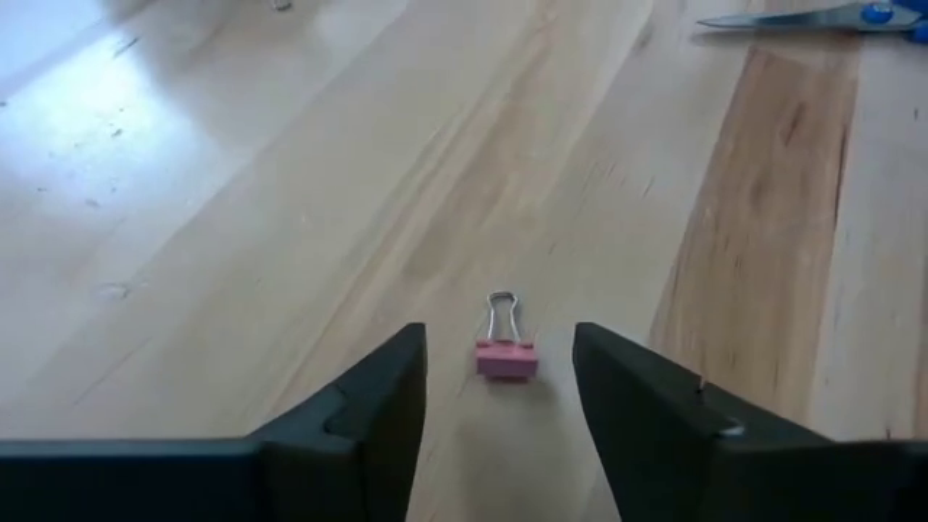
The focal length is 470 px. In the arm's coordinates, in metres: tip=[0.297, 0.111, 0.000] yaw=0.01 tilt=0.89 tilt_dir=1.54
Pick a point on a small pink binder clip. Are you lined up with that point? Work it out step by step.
Small pink binder clip: at (503, 357)
Where the gripper would land, going straight down: (504, 365)
Error right in the picture: about 0.000 m
Error up in the picture: about 0.002 m
Picture right, in the arm's axes = (cos(yaw), sin(yaw)) = (cos(0.01), sin(0.01)) = (1.000, 0.010)
Picture up, in the arm's axes = (-sin(yaw), cos(yaw)) = (-0.010, 1.000)
Move = error right * picture right + error up * picture up = 0.000 * (1.000, 0.010) + 0.002 * (-0.010, 1.000) = (0.000, 0.002) m
New position = tip + move = (0.297, 0.111) + (0.000, 0.002) = (0.297, 0.113) m
Length of the move = sqrt(0.000^2 + 0.002^2) = 0.002 m
Lined up (within 0.02 m)? 0.002 < 0.02, so yes
